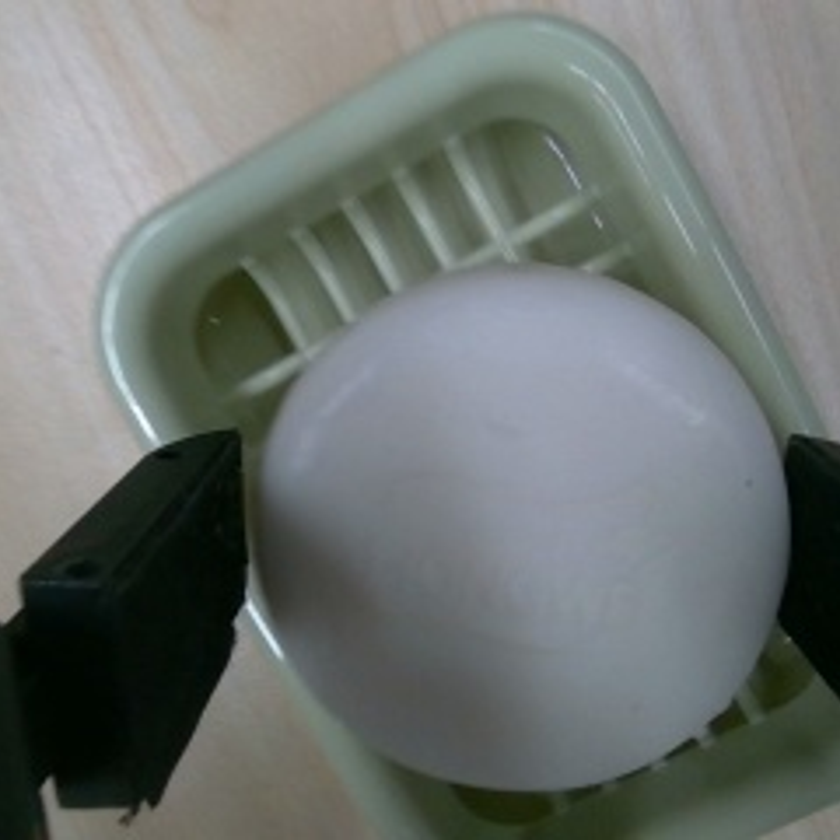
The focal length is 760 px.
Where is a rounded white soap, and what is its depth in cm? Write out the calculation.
Location: (523, 526)
Endpoints: (257, 528), (785, 528)
Size in pixels = 785 - 257 = 528 px
Physical size ~ 5.1 cm
Distance = focal length * physical size / size in pixels = 760 * 5.1 / 528 = 7.3 cm
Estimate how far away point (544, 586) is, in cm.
7.0
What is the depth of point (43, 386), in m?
0.140
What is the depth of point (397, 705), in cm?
7.4
